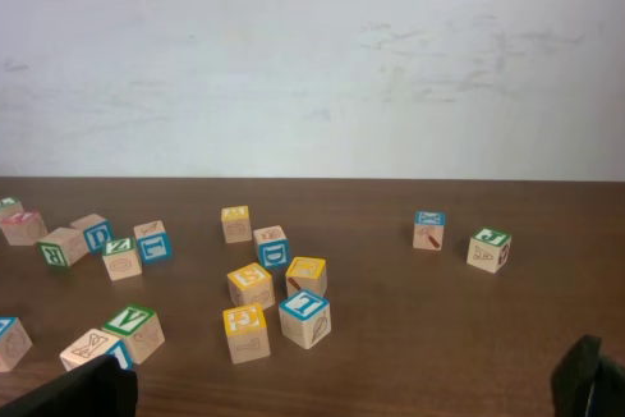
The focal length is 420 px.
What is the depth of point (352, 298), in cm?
38.4
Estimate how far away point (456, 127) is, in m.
0.575
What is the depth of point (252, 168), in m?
0.641
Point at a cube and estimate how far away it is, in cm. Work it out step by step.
Location: (306, 307)
Endpoints: (286, 336), (324, 298)
Size in the image = √((324 - 286)² + (336 - 298)²) = 54 px
Physical size ≈ 4.4 cm
Distance = focal length × physical size / size in the image = 420 × 4.4 / 54 = 34.2 cm
